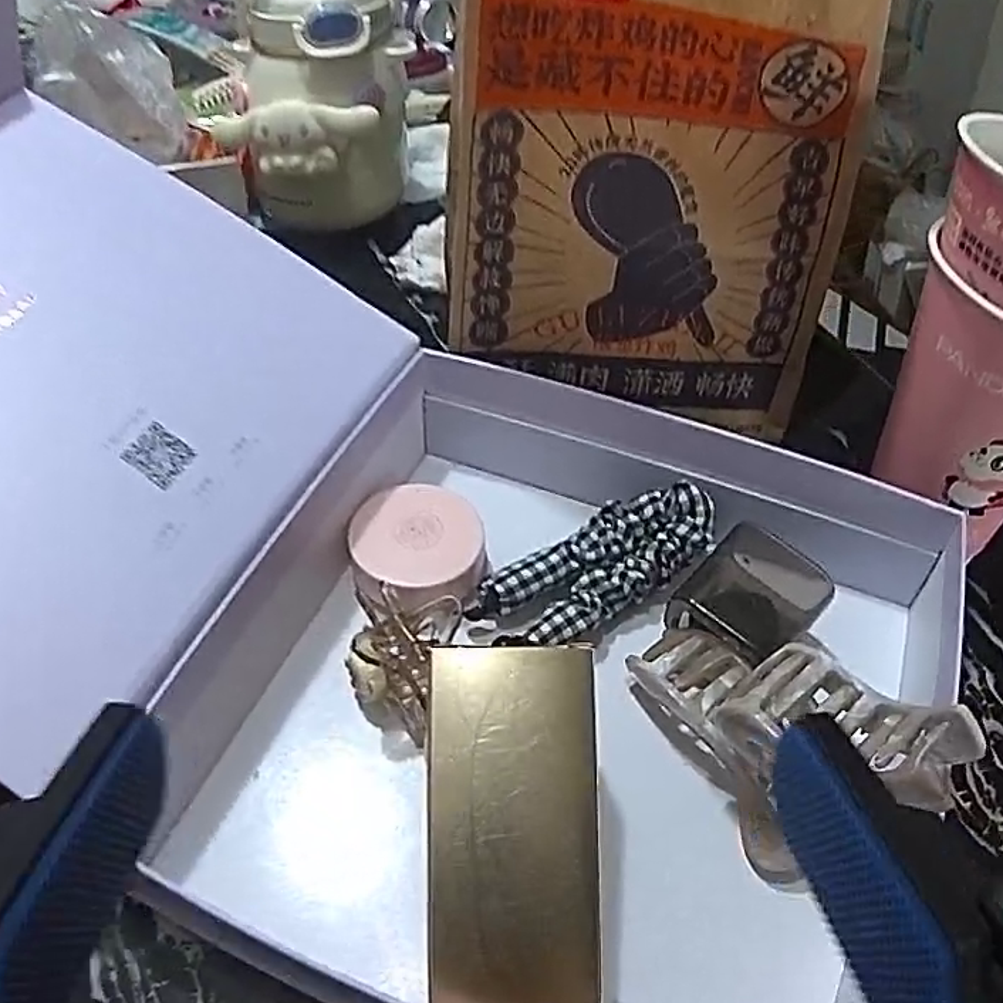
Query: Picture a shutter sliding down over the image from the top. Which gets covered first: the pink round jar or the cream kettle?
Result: the cream kettle
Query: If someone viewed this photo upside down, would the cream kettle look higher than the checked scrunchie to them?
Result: no
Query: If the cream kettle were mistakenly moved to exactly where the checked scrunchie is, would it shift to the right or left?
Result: right
